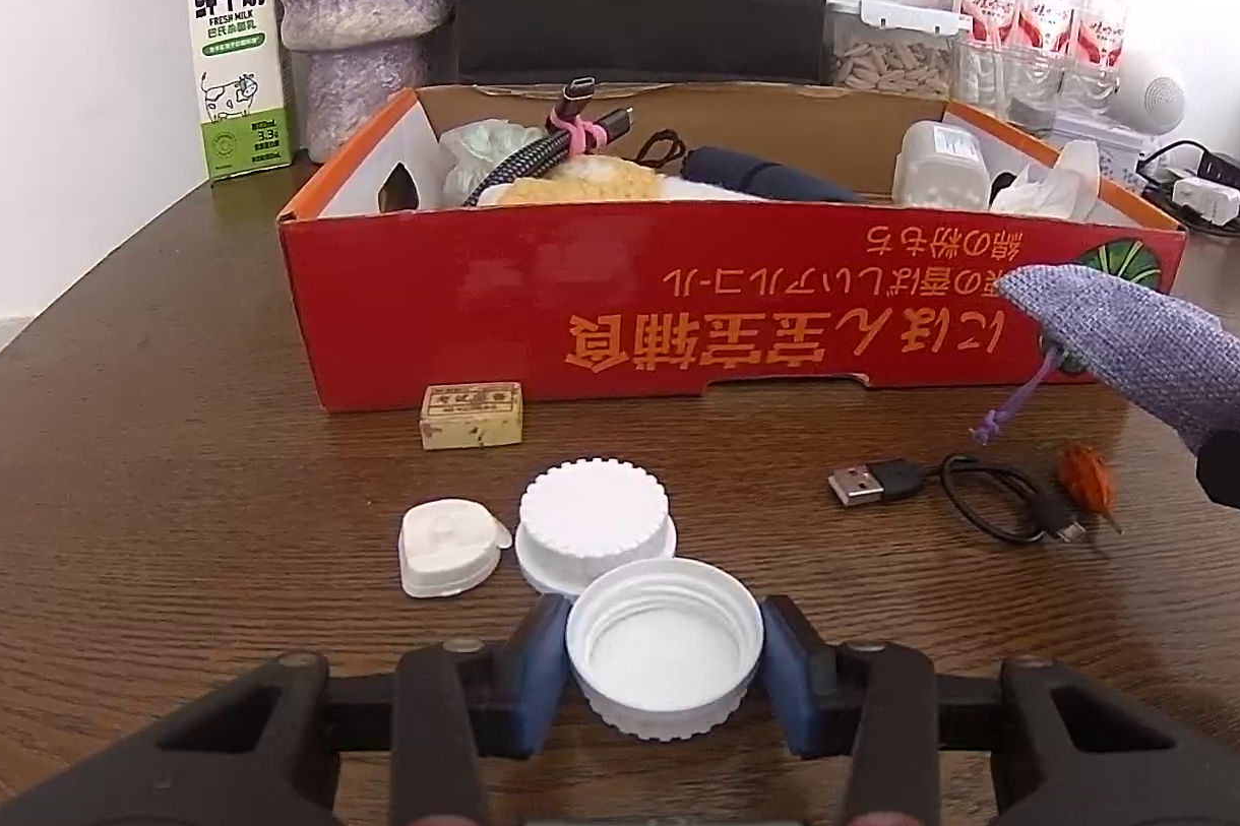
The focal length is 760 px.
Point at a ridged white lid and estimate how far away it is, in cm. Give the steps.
Pixel: (594, 519)
Edges: (515, 552), (663, 490)
Span in the image = sqrt((663 - 515)^2 + (552 - 490)^2) = 160 px
True span: about 4.0 cm
Depth = focal length * true span / span in the image = 760 * 4.0 / 160 = 19.0 cm
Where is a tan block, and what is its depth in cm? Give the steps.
Pixel: (472, 415)
Edges: (419, 419), (524, 413)
Span in the image = sqrt((524 - 419)^2 + (419 - 413)^2) = 105 px
True span: about 3.2 cm
Depth = focal length * true span / span in the image = 760 * 3.2 / 105 = 23.2 cm
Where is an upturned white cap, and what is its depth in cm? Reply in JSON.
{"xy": [665, 651], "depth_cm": 14.5}
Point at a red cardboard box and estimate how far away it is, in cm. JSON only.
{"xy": [492, 296], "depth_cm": 22.3}
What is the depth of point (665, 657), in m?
0.14
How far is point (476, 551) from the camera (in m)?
0.18
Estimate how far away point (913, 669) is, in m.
0.10
